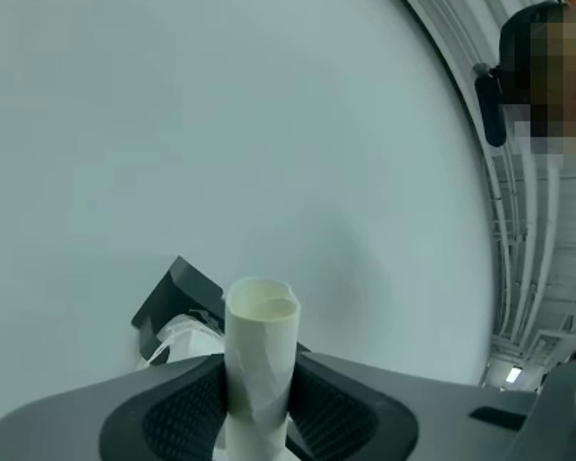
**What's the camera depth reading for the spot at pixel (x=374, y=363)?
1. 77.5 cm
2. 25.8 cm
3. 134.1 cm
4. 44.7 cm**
4

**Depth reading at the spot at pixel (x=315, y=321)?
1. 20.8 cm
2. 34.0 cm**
2

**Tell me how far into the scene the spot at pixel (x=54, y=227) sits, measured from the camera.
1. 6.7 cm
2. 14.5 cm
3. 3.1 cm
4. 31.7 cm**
2

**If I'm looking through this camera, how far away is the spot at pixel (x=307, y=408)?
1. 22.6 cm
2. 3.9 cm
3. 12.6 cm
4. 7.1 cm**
4

